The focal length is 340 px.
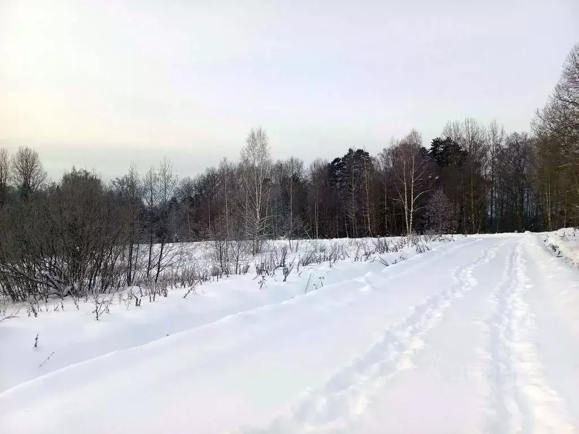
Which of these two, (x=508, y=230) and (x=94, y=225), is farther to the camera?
(x=508, y=230)

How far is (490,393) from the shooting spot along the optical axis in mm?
3170

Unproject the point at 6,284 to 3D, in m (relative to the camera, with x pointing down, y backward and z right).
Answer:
(1.90, -9.45, -7.97)

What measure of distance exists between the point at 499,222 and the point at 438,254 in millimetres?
38552

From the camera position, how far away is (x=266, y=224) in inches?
1091

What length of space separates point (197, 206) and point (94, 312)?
4991cm

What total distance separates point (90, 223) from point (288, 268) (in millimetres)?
6184

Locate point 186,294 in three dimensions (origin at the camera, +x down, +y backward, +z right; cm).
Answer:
(143, -622, -190)

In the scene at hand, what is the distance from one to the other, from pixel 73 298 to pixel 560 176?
25331 millimetres

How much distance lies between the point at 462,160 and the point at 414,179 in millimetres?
16149

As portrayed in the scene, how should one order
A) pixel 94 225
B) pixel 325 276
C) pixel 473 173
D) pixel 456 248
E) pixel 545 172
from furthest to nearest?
pixel 473 173, pixel 545 172, pixel 456 248, pixel 94 225, pixel 325 276

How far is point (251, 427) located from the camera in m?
2.60

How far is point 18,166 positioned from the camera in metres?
18.7

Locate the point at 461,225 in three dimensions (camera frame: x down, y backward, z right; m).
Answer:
(1.01, -41.50, 21.21)

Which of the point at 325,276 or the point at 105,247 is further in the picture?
the point at 105,247

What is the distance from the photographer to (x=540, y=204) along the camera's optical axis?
40062mm

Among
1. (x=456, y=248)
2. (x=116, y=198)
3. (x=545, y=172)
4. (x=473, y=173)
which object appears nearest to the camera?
(x=116, y=198)

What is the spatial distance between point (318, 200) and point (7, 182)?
35.0m

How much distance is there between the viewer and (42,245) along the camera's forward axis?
952 cm

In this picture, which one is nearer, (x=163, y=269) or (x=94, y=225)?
(x=94, y=225)

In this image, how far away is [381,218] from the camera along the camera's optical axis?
143ft

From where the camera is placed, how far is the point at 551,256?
44.2 ft

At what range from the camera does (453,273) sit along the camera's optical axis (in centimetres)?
949
